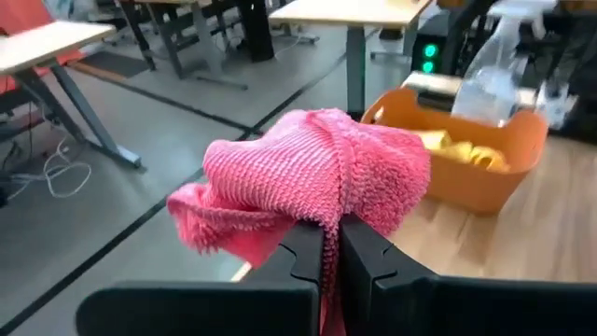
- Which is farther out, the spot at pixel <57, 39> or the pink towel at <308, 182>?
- The spot at pixel <57, 39>.
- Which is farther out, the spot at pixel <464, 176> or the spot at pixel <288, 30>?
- The spot at pixel <288, 30>.
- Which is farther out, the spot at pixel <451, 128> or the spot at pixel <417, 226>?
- The spot at pixel <451, 128>.
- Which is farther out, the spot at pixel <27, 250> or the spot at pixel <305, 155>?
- The spot at pixel <27, 250>.
